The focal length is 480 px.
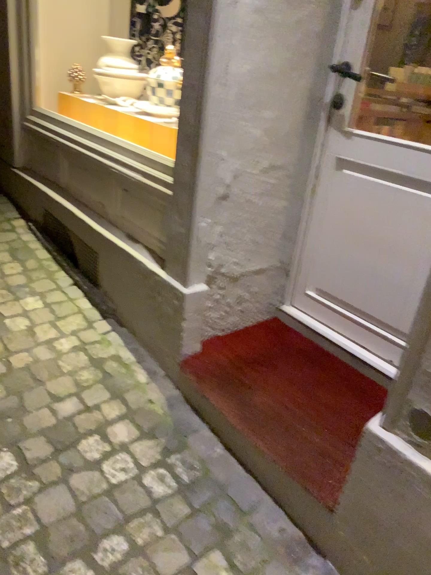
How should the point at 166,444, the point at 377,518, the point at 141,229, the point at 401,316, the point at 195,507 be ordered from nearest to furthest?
the point at 377,518
the point at 195,507
the point at 166,444
the point at 401,316
the point at 141,229

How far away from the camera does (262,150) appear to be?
162 cm

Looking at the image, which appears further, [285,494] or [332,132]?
[332,132]

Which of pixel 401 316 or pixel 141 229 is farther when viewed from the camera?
pixel 141 229

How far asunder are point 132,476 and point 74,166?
1543mm

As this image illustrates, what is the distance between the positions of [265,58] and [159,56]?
5.29ft

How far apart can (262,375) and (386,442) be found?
66 centimetres

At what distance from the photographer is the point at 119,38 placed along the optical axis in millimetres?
2875

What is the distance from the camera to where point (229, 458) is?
4.96 feet

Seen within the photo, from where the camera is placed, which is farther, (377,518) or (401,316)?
(401,316)

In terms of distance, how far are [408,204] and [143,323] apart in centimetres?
104

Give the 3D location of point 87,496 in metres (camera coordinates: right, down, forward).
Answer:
(-0.35, 0.60, 1.33)

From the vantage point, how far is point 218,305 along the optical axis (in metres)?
1.80

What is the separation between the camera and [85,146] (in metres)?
2.20

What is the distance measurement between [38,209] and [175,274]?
1.31m

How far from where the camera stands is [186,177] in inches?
59.9

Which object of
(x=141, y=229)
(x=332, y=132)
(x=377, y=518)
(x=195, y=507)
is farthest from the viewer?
(x=141, y=229)

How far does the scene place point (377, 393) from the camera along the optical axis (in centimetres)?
164

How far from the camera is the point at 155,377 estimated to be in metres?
1.76

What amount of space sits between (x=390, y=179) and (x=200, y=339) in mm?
873

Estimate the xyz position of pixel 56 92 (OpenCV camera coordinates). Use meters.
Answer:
(-0.89, -1.06, 2.68)

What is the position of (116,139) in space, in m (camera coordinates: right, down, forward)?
(-0.42, -0.61, 2.05)

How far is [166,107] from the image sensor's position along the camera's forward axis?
6.66ft
